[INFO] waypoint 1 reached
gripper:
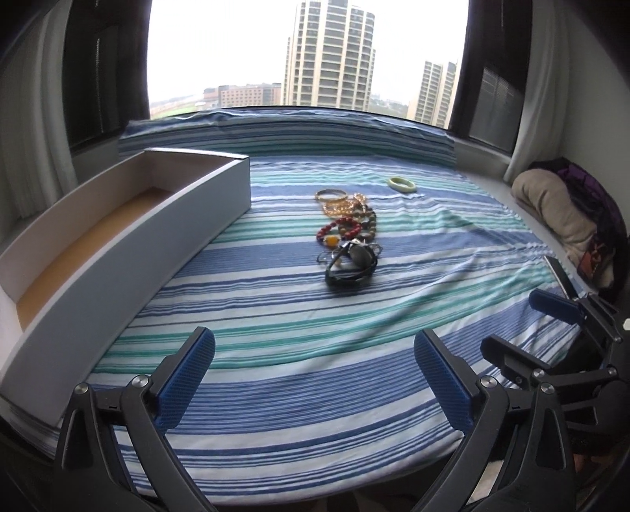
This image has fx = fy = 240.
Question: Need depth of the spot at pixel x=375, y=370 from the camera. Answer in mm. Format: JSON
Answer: {"answer_mm": 227}

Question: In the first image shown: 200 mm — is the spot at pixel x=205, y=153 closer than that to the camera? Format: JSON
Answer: {"answer": false}

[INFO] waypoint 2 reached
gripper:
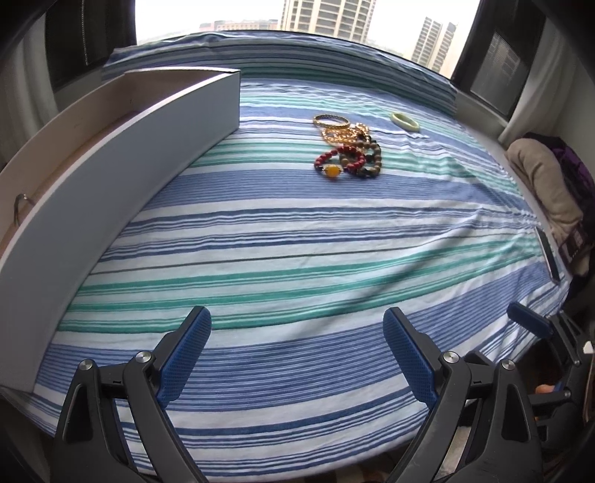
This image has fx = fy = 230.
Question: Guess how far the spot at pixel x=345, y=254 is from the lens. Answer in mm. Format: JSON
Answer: {"answer_mm": 224}

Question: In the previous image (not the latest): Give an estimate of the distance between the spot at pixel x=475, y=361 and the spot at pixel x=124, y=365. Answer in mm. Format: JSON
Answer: {"answer_mm": 407}

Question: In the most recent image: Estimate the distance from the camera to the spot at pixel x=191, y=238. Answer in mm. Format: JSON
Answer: {"answer_mm": 210}

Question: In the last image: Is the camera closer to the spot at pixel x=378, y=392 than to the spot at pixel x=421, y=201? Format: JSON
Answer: {"answer": true}

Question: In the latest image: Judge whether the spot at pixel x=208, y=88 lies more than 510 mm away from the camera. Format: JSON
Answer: {"answer": false}

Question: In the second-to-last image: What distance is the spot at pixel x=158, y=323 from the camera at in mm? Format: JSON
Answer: {"answer_mm": 238}

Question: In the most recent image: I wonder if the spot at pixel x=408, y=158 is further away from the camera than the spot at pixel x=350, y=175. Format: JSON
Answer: {"answer": true}

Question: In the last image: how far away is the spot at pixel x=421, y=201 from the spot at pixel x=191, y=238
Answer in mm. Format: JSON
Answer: {"answer_mm": 300}

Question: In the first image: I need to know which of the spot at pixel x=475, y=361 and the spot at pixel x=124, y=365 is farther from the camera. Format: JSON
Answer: {"answer": "spot at pixel x=475, y=361"}

